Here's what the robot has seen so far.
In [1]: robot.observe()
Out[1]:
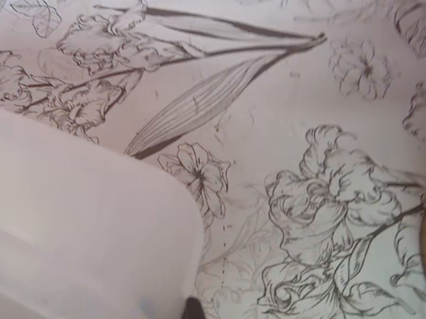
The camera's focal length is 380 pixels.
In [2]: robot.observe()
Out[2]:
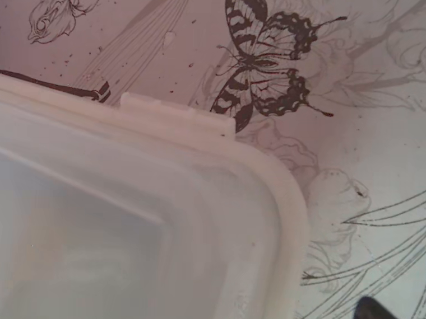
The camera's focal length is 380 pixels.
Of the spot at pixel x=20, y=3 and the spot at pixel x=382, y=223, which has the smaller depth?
spot at pixel x=382, y=223

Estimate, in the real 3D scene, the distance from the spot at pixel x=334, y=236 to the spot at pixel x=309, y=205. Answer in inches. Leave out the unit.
0.7

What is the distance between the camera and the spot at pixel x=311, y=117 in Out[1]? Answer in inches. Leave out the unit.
12.6

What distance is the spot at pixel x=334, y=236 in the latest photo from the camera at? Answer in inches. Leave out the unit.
7.6

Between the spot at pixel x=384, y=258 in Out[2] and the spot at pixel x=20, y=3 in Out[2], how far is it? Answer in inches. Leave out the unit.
11.5

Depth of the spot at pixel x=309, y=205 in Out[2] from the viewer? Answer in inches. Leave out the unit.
7.7

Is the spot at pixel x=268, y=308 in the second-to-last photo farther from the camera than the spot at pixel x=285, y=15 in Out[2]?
yes

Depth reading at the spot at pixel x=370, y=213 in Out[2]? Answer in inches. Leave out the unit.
7.4

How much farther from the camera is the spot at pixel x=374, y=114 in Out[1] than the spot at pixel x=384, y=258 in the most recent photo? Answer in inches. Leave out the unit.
5.5

